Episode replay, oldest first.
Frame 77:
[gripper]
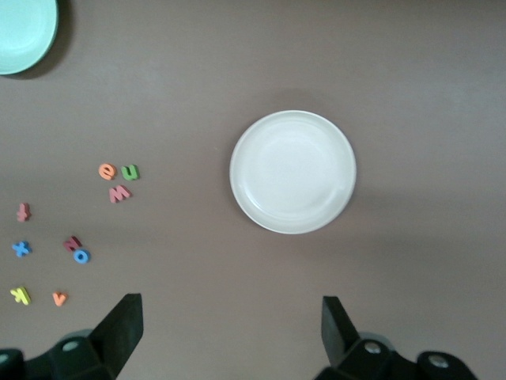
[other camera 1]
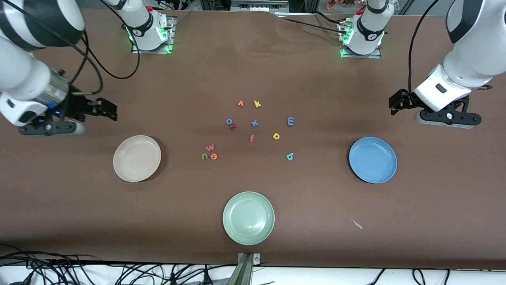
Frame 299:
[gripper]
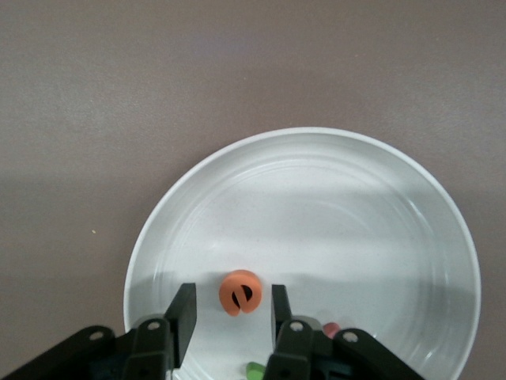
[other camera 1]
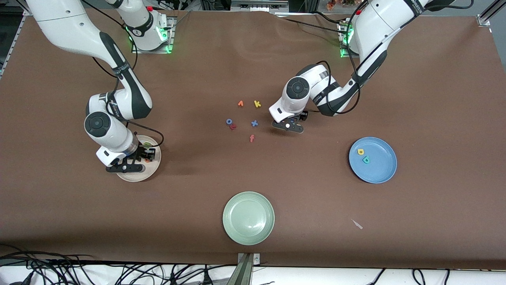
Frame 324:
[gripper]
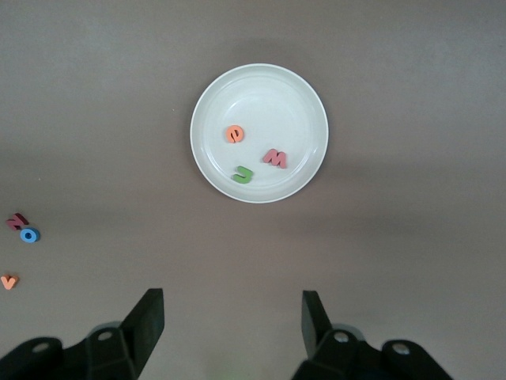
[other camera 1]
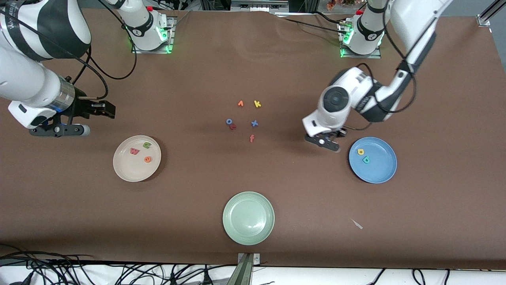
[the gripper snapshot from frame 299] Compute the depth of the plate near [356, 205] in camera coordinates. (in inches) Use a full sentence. The z-distance from the camera to the plate near [356, 205] is 7.2 in.
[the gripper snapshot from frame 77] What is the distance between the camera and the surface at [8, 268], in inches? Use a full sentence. The z-distance from the camera to the surface at [8, 268] is 22.4 in.
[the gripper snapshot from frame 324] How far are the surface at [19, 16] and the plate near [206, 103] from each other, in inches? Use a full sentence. The actual distance between the surface at [19, 16] and the plate near [206, 103] is close to 10.7 in.
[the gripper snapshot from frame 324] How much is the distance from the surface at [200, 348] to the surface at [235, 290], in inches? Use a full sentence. The distance from the surface at [200, 348] to the surface at [235, 290] is 5.8 in.
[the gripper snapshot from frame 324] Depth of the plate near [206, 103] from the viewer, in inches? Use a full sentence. The camera sees the plate near [206, 103] at a depth of 17.0 in.
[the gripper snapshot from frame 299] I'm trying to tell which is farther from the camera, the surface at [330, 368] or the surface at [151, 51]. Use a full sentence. Seen from the camera, of the surface at [330, 368] and the surface at [151, 51] the further one is the surface at [151, 51].
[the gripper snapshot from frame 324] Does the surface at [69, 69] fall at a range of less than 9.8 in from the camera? No
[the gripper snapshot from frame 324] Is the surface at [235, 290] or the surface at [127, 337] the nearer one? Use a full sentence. In the depth comparison of the surface at [235, 290] and the surface at [127, 337], the closer one is the surface at [127, 337].
